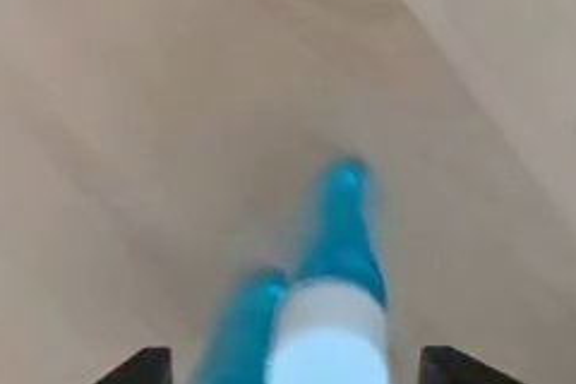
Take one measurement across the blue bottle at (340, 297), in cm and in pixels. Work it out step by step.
Physical size ≈ 1.9 cm
Edge pixels: (289, 297), (385, 297)
Apparent size = 385 − 289 = 96 px
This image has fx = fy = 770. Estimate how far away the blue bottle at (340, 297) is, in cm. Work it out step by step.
Depth = focal length × physical size ÷ apparent size = 770 × 1.9 ÷ 96 = 15.2 cm
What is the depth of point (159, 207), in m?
0.234
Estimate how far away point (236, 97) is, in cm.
21.7
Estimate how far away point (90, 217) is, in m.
0.240
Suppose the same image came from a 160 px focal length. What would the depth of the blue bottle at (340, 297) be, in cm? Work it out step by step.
Depth = focal length × physical size ÷ apparent size = 160 × 1.9 ÷ 96 = 3.2 cm
